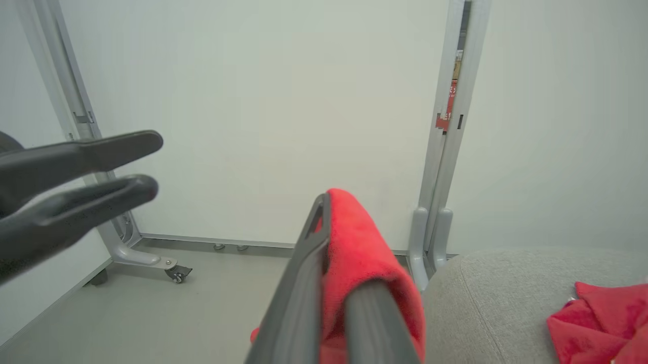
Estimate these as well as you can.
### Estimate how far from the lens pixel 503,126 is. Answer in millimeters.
Approximately 591 millimeters.

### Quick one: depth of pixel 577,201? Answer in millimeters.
Somewhere near 636 millimeters.

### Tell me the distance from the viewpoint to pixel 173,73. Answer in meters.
It's 0.633 meters away.

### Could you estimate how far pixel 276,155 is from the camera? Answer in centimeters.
69.2 centimeters or so.

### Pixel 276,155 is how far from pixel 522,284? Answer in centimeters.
Estimated: 58.0 centimeters.

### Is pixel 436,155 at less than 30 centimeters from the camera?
no

